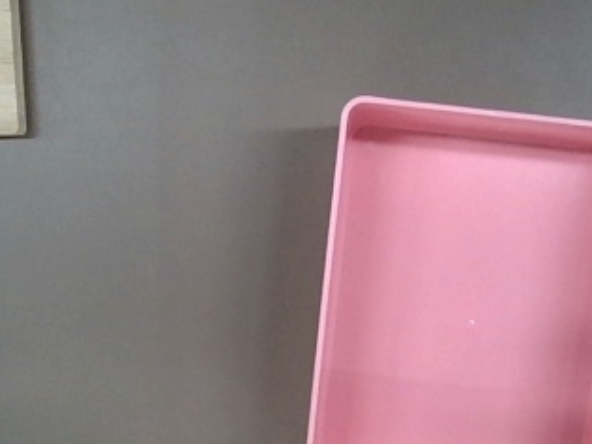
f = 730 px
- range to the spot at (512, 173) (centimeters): 56.7
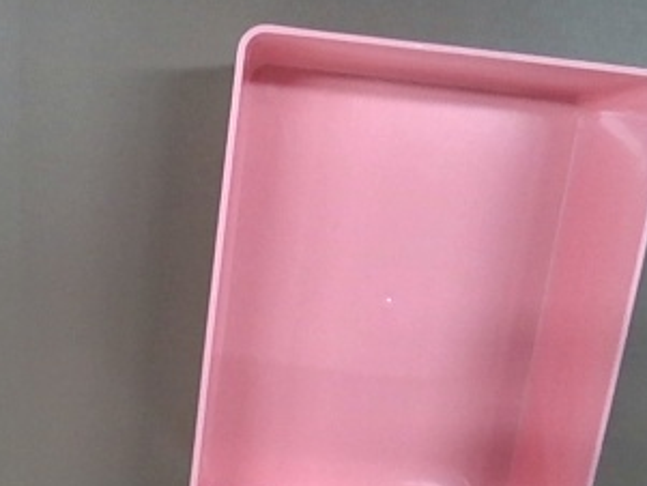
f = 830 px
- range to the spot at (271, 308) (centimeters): 57.3
